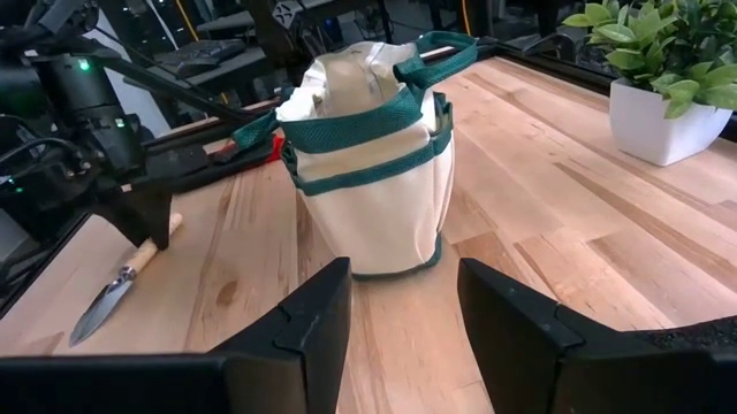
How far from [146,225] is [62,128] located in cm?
12.3

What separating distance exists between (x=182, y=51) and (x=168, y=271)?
45.97 inches

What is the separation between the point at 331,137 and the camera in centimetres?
21.2

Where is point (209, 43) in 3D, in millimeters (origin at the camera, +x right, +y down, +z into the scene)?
(-582, -580, 1294)

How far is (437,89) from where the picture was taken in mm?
649

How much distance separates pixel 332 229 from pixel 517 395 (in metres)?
0.194

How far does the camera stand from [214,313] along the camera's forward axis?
0.318 meters

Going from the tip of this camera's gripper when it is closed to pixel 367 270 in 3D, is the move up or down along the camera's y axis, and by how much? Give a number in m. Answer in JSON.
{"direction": "down", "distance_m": 0.028}

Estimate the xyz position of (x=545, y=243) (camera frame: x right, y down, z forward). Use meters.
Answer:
(0.132, 0.026, 0.290)

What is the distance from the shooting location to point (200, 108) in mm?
685

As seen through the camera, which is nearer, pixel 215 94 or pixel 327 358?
pixel 327 358

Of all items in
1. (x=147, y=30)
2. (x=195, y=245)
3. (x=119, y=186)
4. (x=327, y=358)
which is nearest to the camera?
(x=327, y=358)

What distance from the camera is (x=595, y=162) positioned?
1.185 ft

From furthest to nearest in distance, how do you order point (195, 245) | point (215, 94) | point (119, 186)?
point (215, 94), point (195, 245), point (119, 186)

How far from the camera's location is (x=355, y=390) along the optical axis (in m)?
0.228

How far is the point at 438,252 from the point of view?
294 millimetres

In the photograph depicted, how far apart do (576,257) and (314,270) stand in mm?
209

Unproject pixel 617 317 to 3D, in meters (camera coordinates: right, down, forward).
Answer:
(0.147, 0.066, 0.225)

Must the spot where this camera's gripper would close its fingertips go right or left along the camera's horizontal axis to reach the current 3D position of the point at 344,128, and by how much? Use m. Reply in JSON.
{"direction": "left", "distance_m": 0.028}

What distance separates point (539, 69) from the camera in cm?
60.8

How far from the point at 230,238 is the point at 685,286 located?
0.396 metres

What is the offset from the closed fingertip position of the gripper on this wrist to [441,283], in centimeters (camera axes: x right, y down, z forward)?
(3.9, 3.8, 17.3)

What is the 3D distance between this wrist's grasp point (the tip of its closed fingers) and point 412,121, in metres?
0.119

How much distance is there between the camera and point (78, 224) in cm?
54.9

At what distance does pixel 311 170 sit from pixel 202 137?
57.9 cm

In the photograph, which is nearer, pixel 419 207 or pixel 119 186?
pixel 419 207

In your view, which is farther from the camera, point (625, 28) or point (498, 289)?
point (625, 28)
